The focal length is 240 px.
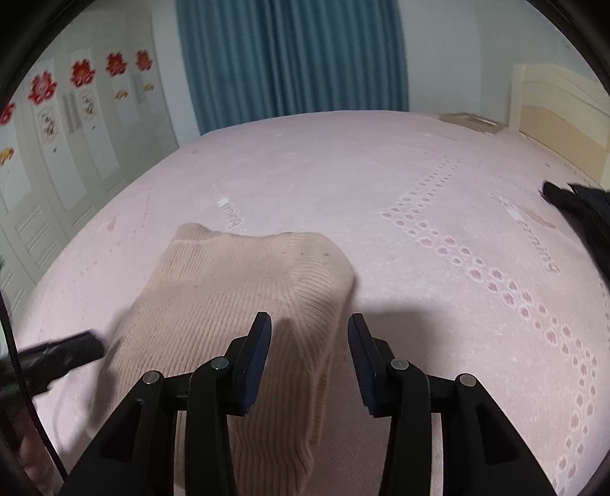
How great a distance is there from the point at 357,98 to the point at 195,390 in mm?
2088

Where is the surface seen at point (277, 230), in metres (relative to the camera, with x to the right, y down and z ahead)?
(-0.043, -0.041, 0.320)

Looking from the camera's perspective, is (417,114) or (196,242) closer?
(196,242)

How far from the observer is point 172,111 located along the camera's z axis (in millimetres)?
1702

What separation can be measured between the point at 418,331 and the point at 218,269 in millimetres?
195

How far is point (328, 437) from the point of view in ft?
0.43

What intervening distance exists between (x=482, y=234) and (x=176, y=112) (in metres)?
2.55

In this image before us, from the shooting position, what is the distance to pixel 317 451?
12.3cm

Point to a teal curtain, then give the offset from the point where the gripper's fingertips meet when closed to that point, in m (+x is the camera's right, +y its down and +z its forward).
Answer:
(289,57), offset (-0.153, -1.639, 1.218)

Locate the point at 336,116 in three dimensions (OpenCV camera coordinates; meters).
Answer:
(0.133, -0.707, 1.009)

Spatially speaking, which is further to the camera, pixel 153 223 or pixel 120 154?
pixel 120 154

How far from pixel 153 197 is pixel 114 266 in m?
0.30

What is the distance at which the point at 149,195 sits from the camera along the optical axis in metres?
0.55

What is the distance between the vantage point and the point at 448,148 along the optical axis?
1.807 ft

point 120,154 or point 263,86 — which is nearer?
point 120,154

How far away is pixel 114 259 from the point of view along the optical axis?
0.33m

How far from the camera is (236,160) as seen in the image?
619 millimetres

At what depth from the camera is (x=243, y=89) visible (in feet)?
5.12
